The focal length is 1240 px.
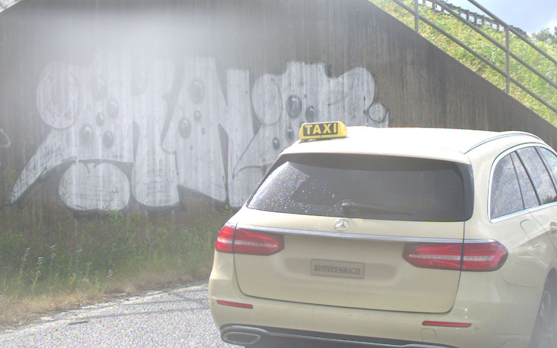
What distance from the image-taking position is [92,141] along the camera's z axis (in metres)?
13.3

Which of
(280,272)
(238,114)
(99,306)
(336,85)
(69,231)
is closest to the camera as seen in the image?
(280,272)

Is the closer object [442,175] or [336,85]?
[442,175]

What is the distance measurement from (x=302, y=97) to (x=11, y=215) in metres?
5.50

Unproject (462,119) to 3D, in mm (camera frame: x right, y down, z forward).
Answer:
(2817, -821, 18925)

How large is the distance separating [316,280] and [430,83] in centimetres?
1224

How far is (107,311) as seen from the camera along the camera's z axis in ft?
32.0

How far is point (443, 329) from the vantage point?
20.5 feet

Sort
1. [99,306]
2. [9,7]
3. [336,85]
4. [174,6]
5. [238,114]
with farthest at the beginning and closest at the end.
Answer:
[336,85] > [238,114] > [174,6] > [9,7] > [99,306]

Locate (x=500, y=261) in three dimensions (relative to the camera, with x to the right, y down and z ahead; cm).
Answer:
(112, 44, 624)

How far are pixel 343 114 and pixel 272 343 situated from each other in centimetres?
1063

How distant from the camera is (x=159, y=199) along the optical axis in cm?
1428

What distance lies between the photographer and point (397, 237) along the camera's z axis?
630 centimetres

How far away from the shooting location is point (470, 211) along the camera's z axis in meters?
6.23

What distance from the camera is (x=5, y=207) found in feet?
39.8

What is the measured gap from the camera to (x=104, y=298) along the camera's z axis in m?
10.1

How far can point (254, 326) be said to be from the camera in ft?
21.5

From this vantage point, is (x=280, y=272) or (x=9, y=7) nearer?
(x=280, y=272)

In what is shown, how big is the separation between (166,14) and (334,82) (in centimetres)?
338

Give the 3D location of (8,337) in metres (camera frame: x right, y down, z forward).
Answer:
(-1.87, 1.12, 8.55)

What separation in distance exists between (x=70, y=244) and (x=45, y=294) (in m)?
1.38

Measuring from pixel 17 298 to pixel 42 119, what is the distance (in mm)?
2711

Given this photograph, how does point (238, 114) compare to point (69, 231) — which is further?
point (238, 114)
